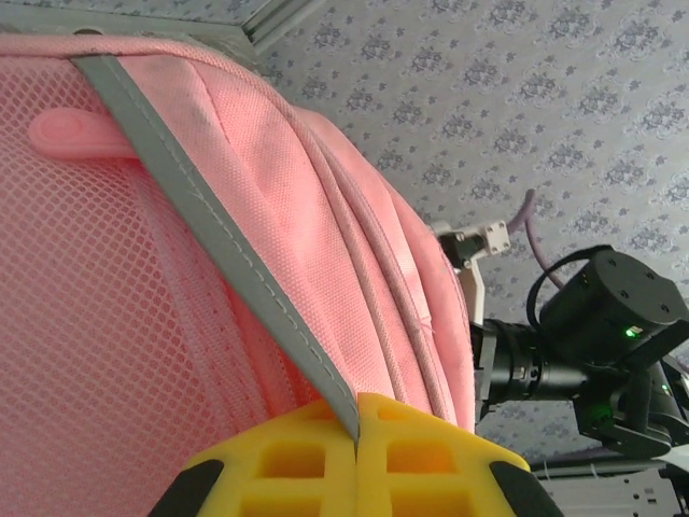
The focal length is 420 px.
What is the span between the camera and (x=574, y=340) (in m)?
0.271

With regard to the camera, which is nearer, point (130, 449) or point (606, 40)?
point (130, 449)

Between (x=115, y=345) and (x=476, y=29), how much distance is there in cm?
68.1

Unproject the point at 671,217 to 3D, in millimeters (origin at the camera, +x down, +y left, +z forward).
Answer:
(-64, -489, 635)

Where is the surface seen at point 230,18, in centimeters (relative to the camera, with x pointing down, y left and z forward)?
(-37.6, 18.6, 65.6)

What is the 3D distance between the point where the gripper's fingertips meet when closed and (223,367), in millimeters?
36

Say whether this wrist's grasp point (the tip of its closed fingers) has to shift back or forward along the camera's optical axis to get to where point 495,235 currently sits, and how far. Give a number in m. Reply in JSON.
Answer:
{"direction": "forward", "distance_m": 0.185}

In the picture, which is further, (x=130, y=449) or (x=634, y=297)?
(x=634, y=297)

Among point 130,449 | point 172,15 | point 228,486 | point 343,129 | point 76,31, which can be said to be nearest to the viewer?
point 228,486

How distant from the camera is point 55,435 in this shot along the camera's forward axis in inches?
3.87

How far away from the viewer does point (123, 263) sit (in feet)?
0.346

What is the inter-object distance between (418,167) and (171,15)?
43.4cm

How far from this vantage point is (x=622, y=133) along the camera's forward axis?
24.15 inches

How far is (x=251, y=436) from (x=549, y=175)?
70.7 cm

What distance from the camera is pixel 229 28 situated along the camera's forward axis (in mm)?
656

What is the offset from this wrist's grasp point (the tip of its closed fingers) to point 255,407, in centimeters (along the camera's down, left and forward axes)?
(0.1, 2.4, 1.0)

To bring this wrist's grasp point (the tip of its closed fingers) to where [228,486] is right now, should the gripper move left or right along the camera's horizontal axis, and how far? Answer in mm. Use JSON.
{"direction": "left", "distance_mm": 18}

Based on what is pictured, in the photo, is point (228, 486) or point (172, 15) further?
point (172, 15)

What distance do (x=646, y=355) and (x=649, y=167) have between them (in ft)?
1.550

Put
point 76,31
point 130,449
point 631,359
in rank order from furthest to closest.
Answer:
point 76,31
point 631,359
point 130,449

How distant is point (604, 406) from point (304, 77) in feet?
2.220

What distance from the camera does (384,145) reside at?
74.8 centimetres

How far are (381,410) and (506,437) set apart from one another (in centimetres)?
95.3

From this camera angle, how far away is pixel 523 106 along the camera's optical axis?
2.113 feet

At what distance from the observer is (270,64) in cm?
76.0

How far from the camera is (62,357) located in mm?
101

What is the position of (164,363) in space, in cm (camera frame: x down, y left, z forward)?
(2.6, 4.6, 10.5)
